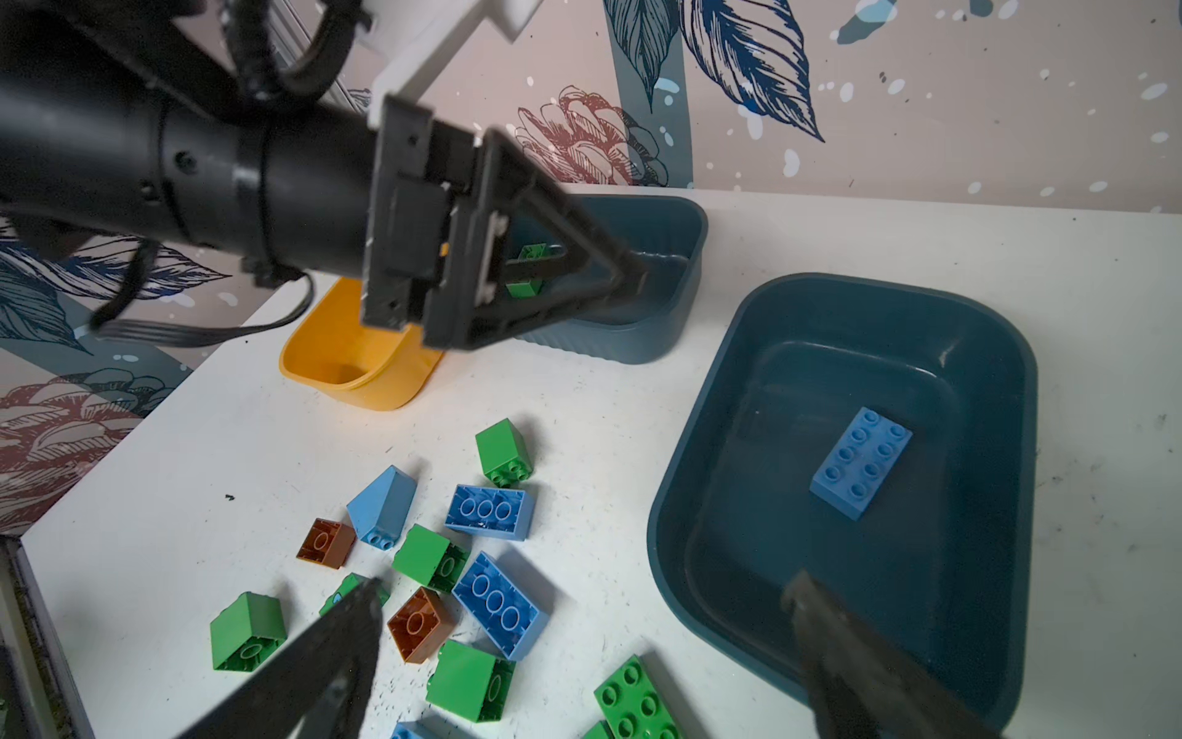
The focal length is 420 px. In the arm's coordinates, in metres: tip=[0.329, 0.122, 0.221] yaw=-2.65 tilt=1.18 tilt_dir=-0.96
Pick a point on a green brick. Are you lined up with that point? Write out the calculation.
Green brick: at (428, 558)
Spot straight below the gripper: (680, 679)
Offset right in the picture ≈ -0.171 m
Offset up in the picture ≈ 0.071 m
Picture right, in the arm's axes = (cos(yaw), sin(yaw)) = (cos(-2.65), sin(-2.65)) = (-0.882, -0.472)
Picture up, in the arm's axes = (-sin(yaw), cos(yaw)) = (0.472, -0.882)
Move = offset right * picture right + offset up * picture up = -0.171 * (-0.882, -0.472) + 0.071 * (0.472, -0.882) = (0.184, 0.018) m
New position = tip + move = (0.329, 0.122) + (0.184, 0.018) = (0.513, 0.140) m
Length of the move = sqrt(0.184^2 + 0.018^2) = 0.185 m
Lined up (within 0.02 m)? 0.185 >= 0.02, so no
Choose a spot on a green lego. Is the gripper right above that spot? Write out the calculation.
Green lego: at (248, 632)
Spot straight below the gripper: (680, 679)
Offset right in the picture ≈ -0.318 m
Offset up in the picture ≈ 0.034 m
Picture right, in the arm's axes = (cos(yaw), sin(yaw)) = (cos(-2.65), sin(-2.65)) = (-0.882, -0.472)
Picture up, in the arm's axes = (-sin(yaw), cos(yaw)) = (0.472, -0.882)
Move = offset right * picture right + offset up * picture up = -0.318 * (-0.882, -0.472) + 0.034 * (0.472, -0.882) = (0.297, 0.120) m
New position = tip + move = (0.329, 0.122) + (0.297, 0.120) = (0.626, 0.242) m
Length of the move = sqrt(0.297^2 + 0.120^2) = 0.320 m
Lined up (within 0.02 m)? 0.320 >= 0.02, so no
